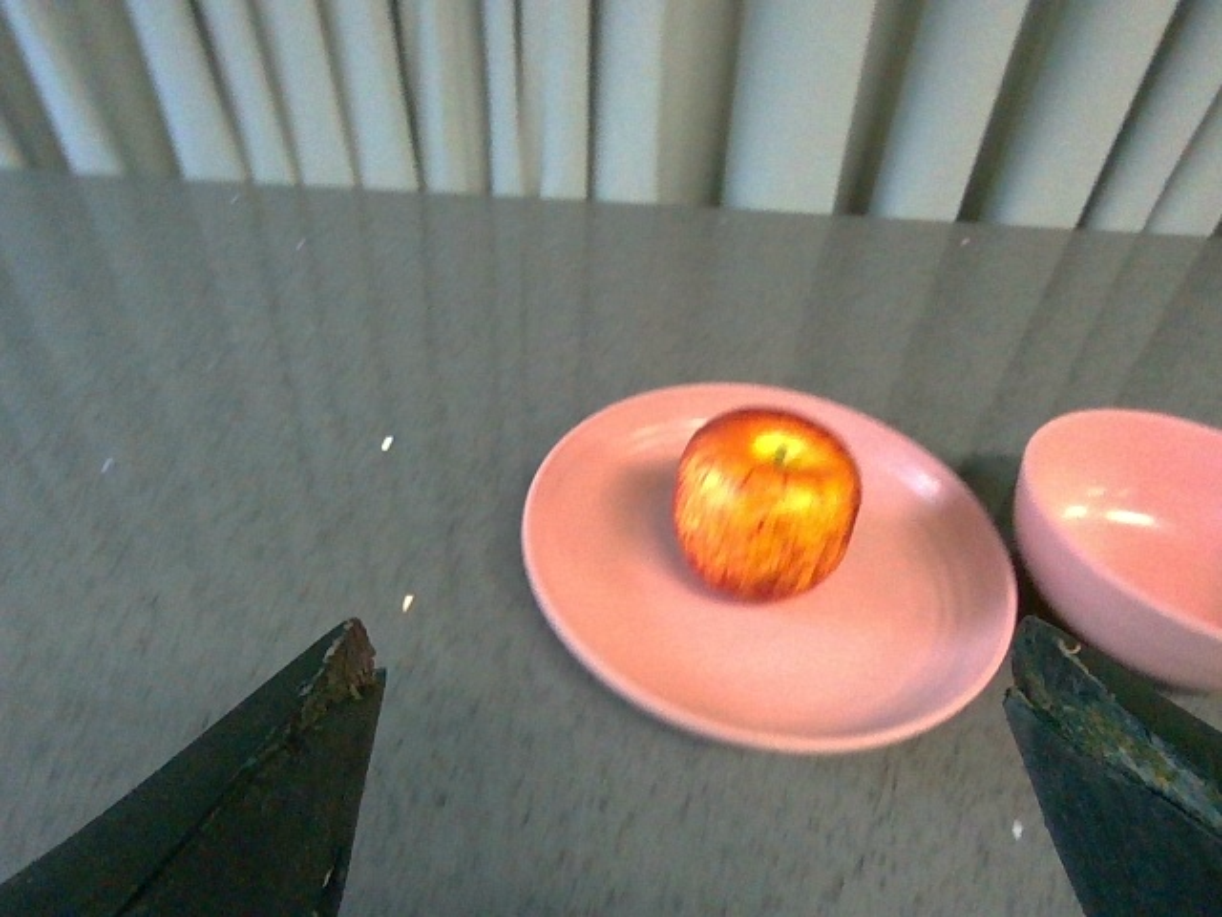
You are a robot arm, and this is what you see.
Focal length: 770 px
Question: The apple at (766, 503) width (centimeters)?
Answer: 6.4 cm

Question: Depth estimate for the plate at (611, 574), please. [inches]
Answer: 12.3 in

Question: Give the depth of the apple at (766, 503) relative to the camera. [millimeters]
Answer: 263 mm

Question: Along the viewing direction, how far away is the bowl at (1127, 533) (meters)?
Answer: 0.344 m

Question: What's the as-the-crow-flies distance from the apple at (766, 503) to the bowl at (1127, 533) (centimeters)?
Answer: 19.9 cm

